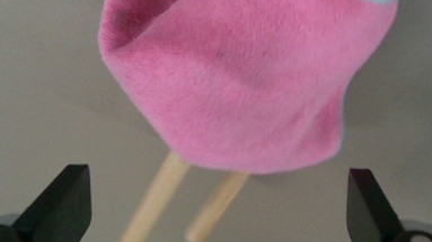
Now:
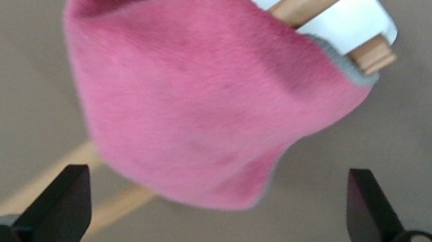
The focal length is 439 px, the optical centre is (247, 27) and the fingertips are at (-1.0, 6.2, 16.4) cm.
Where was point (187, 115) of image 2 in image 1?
[242, 93]
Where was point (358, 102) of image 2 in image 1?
[391, 19]
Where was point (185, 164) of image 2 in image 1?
[260, 137]
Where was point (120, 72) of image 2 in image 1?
[168, 81]
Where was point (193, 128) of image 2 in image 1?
[252, 103]
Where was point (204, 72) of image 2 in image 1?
[240, 49]
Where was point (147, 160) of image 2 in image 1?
[225, 147]
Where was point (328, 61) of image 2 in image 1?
out of view
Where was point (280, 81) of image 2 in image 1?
[309, 29]
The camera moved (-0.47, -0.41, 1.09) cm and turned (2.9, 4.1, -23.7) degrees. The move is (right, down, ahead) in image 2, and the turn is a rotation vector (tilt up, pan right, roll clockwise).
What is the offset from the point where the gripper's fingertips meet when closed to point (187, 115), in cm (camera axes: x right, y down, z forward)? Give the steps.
Same point in image 1: (242, 93)
Lens distortion: small
Corrected for the turn = (242, 93) rotated by (-2.9, -4.1, 23.7) degrees = (180, 102)
Parallax in y = 102 − 115 = -13 px
Pixels from centre = 102 − 27 = 75 px
Depth = (focal length × move down − pixels from centre × move ahead) / parallax = (439 × (-0.41) − 75 × 1.09) / (-13) = (-179.99 − 81.75) / (-13) = -261.74 / (-13) = 20.1 cm
Right of the camera = (x − centre x) × depth / focal length = (187 − 247) × 20.1 / 439 = -2.7 cm
Down from the camera = (y − centre y) × depth / focal length = (115 − 27) × 20.1 / 439 = 4.0 cm
From the fingertips = (right, down, depth) − fingertips = (-2.7, 4.0, 20.1) − (-1.0, 6.2, 16.4) = (-1.7, -2.2, 3.7) cm
Between the fingers? no
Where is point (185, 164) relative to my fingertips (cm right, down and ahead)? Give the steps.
Same point in image 1: (260, 137)
Lens distortion: small
Corrected for the turn = (260, 137) rotated by (-2.9, -4.1, 23.7) degrees = (179, 150)
Parallax in y = 150 − 164 = -14 px
Pixels from centre = 150 − 27 = 123 px
Depth = (focal length × move down − pixels from centre × move ahead) / parallax = (439 × (-0.41) − 123 × 1.09) / (-14) = (-179.99 − 134.07) / (-14) = -314.06 / (-14) = 22.4 cm
Right of the camera = (x − centre x) × depth / focal length = (185 − 247) × 22.4 / 439 = -3.2 cm
Down from the camera = (y − centre y) × depth / focal length = (164 − 27) × 22.4 / 439 = 7.0 cm
From the fingertips = (right, down, depth) − fingertips = (-3.2, 7.0, 22.4) − (-1.0, 6.2, 16.4) = (-2.2, 0.8, 6.0) cm
Between the fingers? no
